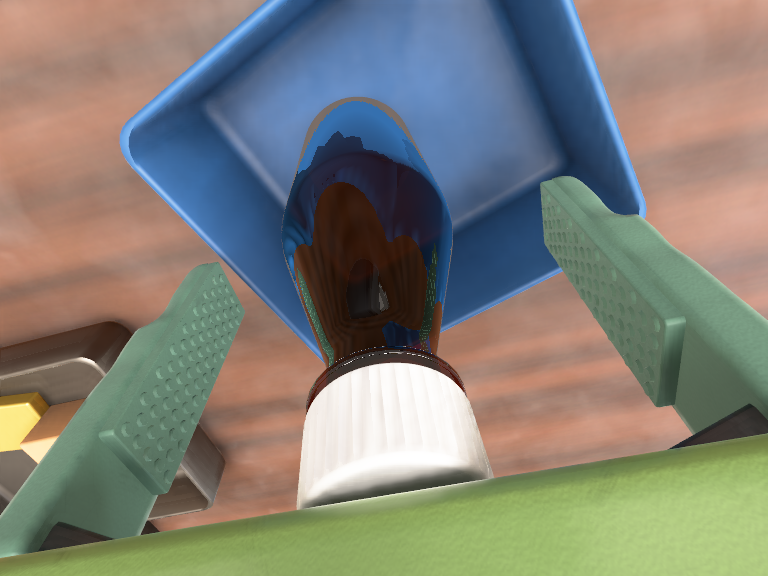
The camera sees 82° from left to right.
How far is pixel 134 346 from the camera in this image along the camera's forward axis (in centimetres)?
11.3

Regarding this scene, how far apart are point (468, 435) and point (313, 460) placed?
20 mm

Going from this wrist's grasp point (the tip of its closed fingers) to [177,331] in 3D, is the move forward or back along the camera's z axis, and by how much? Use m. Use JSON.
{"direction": "back", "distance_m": 0.029}

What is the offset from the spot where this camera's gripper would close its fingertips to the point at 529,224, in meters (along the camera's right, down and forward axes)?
(0.063, -0.015, 0.042)

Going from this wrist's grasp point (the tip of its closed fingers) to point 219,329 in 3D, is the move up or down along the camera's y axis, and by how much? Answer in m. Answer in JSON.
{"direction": "down", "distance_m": 0.024}

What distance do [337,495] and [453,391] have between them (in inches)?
0.84

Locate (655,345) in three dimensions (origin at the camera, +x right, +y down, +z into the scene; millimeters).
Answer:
(49, 10, 80)

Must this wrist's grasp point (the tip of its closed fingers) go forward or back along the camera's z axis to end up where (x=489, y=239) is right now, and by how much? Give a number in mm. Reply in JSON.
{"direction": "forward", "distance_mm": 52}

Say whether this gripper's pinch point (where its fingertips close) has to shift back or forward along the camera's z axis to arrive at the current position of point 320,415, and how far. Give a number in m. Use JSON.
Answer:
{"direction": "back", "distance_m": 0.085}

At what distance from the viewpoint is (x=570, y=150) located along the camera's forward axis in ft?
0.629

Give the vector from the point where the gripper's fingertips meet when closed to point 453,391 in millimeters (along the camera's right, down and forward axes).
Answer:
(11, 26, -82)

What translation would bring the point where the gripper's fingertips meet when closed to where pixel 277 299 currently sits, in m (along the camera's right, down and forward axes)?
(-0.039, 0.016, 0.023)

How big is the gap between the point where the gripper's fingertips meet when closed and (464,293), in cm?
4.9

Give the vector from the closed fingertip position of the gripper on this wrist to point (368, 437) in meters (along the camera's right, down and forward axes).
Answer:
(-0.001, 0.029, -0.094)

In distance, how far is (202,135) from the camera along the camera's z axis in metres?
0.180

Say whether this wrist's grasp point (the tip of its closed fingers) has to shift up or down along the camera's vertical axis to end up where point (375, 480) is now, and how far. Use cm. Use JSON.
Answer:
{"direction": "down", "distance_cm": 3.4}

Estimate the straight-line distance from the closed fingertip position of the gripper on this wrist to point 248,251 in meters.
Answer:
0.054

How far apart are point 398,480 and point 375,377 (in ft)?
0.046

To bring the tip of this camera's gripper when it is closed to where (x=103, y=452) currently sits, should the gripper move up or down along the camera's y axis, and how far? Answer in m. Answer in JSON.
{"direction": "down", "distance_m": 0.045}

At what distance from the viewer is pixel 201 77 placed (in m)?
0.130
